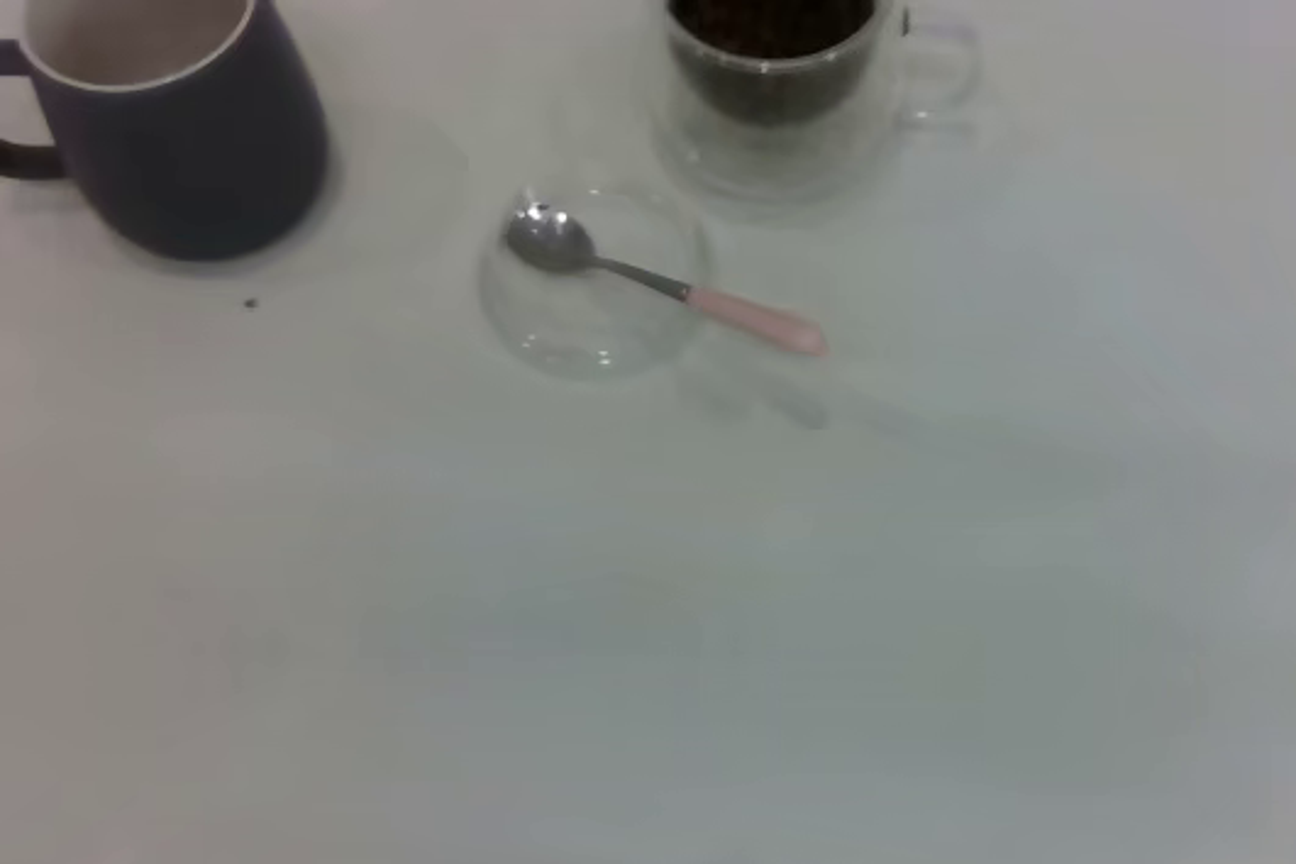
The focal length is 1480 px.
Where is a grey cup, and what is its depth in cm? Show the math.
Pixel: (167, 123)
Endpoints: (50, 130), (325, 130)
Span in pixels = 325 - 50 = 275 px
Physical span ~ 9.5 cm
Distance from the camera = focal length * physical span / span in pixels = 1480 * 9.5 / 275 = 51.1 cm
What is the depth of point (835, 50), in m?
0.51
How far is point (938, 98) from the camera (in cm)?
59.0
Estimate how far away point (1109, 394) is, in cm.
53.5
